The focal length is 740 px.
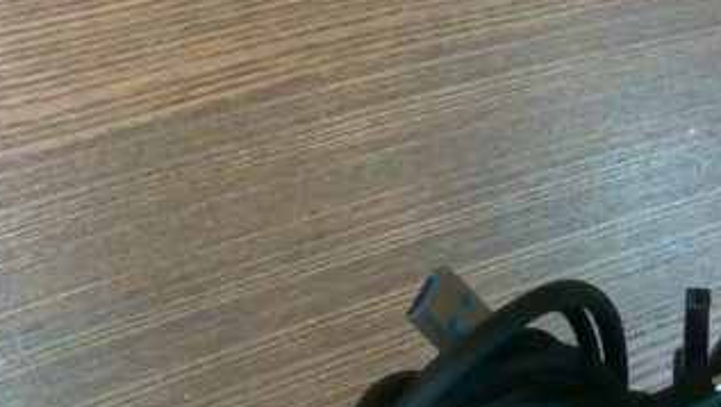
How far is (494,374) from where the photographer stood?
112mm

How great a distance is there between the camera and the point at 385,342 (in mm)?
254

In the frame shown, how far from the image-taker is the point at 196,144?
0.247 m

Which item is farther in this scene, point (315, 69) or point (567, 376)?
point (315, 69)

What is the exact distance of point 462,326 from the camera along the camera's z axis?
0.383 feet

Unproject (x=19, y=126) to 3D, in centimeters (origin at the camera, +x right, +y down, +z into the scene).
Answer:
(-10.7, -2.4, 23.4)

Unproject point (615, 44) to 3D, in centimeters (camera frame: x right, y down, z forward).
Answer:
(9.9, -6.2, 29.0)

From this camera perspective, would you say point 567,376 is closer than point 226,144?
Yes

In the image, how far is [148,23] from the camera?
0.247 m

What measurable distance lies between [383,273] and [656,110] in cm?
12.9

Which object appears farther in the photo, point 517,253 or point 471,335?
point 517,253

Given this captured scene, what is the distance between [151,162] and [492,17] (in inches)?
5.30

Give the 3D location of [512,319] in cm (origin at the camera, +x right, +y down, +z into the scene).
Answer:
(2.4, 1.8, 11.3)

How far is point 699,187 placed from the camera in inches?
11.52

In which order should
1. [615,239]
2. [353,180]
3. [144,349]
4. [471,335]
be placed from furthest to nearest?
[615,239] > [353,180] > [144,349] > [471,335]

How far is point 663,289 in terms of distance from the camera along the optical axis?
28.4 cm

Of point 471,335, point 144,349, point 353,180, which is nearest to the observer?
point 471,335

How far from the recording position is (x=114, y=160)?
0.240 meters

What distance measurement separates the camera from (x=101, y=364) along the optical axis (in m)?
0.232

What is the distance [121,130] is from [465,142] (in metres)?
0.119

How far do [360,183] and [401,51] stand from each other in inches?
1.98

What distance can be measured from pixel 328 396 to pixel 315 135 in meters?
0.090

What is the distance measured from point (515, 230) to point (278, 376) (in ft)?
0.329
